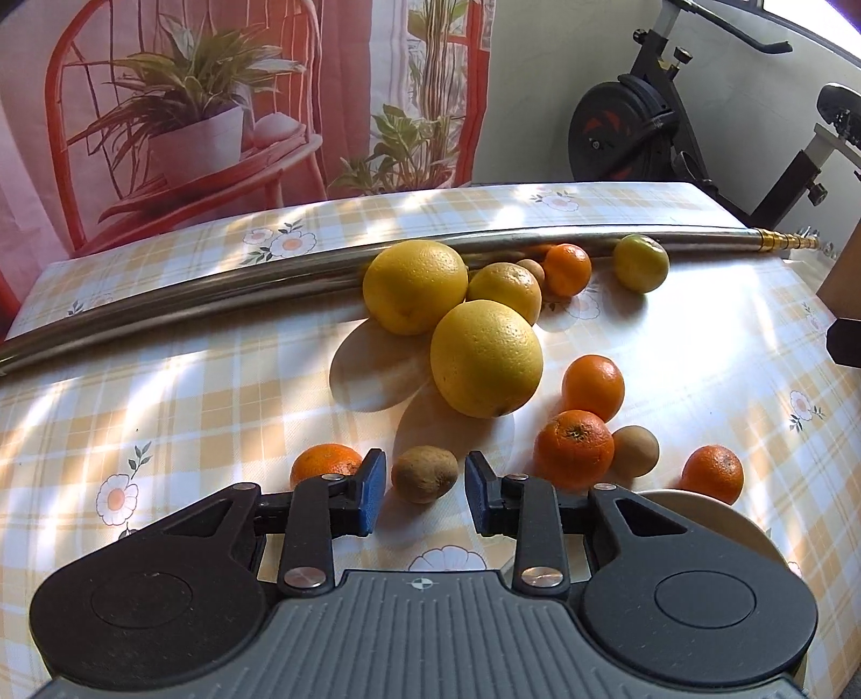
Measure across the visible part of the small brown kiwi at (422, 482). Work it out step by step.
True span ~ 2.6 cm
Edge pixels: (418, 504), (430, 445)
Span in pixels = sqrt((430 - 418)**2 + (504 - 445)**2) = 60 px
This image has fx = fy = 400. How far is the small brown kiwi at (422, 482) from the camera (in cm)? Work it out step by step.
Depth = focal length * true span / span in pixels = 400 * 2.6 / 60 = 17.3 cm
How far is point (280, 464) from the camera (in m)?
0.182
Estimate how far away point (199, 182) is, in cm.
43.7
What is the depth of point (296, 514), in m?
0.081
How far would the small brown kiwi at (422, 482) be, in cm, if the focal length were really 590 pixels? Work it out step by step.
Depth = focal length * true span / span in pixels = 590 * 2.6 / 60 = 25.6 cm
